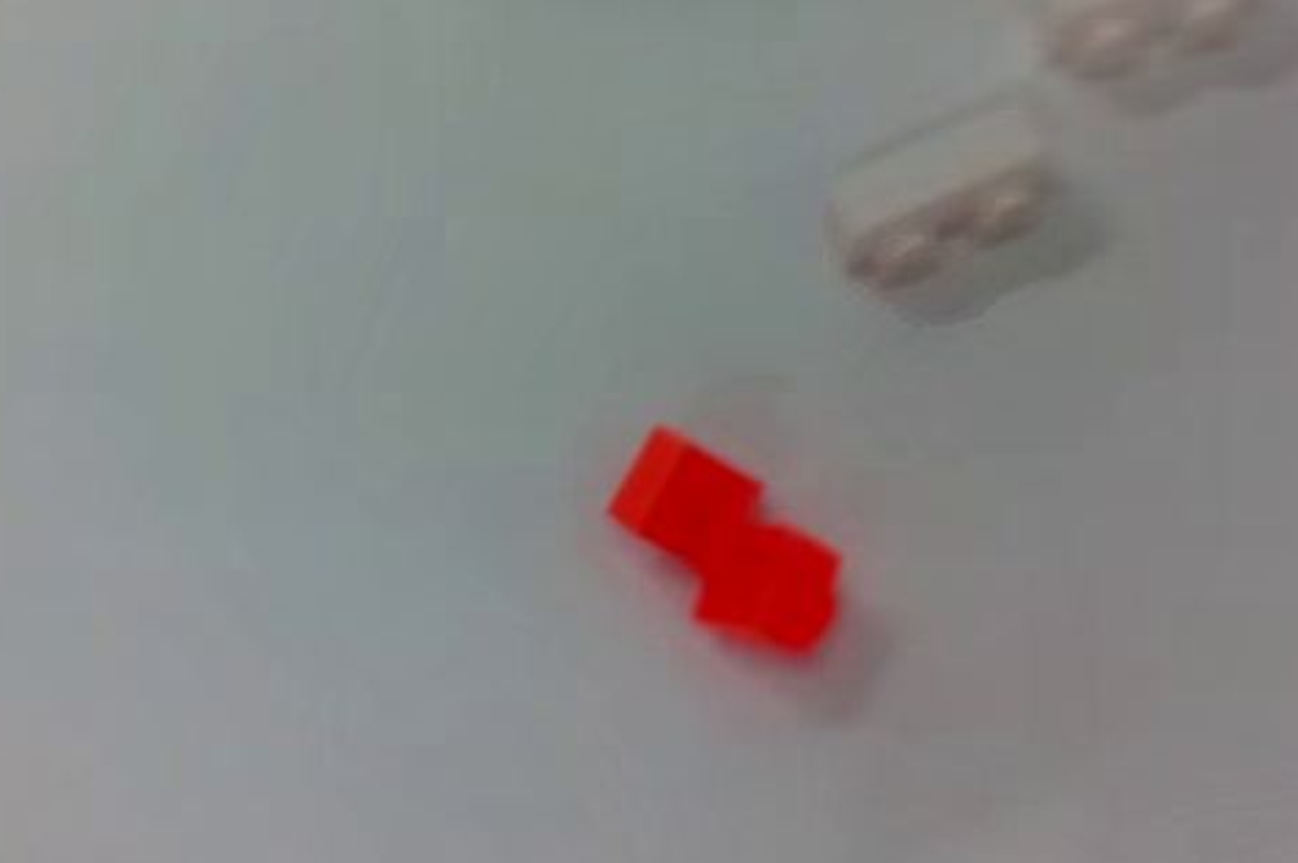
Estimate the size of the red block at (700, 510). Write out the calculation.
Actual span ≈ 1.9 cm
Edges: (630, 468), (745, 537)
Span in pixels = √((745 − 630)² + (537 − 468)²) = 134 px
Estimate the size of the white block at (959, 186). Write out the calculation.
Actual span ≈ 3.4 cm
Edges: (830, 245), (1046, 148)
Span in pixels = √((1046 − 830)² + (245 − 148)²) = 237 px
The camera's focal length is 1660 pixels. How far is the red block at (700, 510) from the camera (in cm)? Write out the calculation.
Depth = focal length × actual span / span in pixels = 1660 × 1.9 / 134 = 23.5 cm
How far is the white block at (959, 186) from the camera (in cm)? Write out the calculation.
Depth = focal length × actual span / span in pixels = 1660 × 3.4 / 237 = 23.8 cm
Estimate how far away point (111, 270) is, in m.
0.27
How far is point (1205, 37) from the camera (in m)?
0.26
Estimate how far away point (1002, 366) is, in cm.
25.3
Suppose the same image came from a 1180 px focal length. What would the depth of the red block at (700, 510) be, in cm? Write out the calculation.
Depth = focal length × actual span / span in pixels = 1180 × 1.9 / 134 = 16.7 cm
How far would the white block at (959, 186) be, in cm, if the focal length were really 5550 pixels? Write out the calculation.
Depth = focal length × actual span / span in pixels = 5550 × 3.4 / 237 = 79.6 cm
